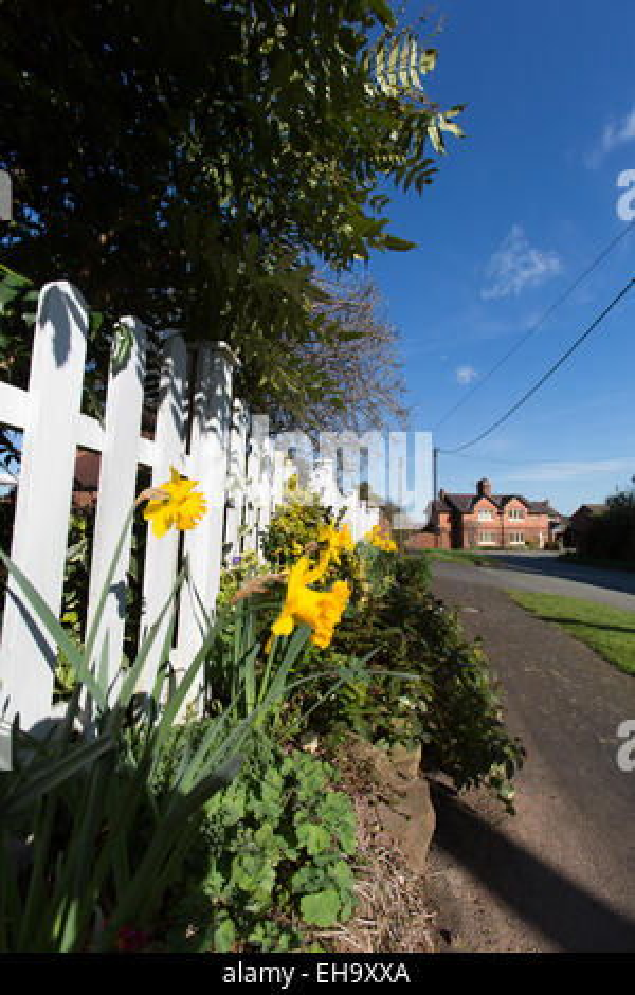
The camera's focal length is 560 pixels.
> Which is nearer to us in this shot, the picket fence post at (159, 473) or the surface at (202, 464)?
picket fence post at (159, 473)
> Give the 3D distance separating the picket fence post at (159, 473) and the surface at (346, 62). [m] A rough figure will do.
1.0
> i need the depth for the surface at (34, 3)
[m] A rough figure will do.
1.1
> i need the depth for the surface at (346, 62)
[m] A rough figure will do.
1.1
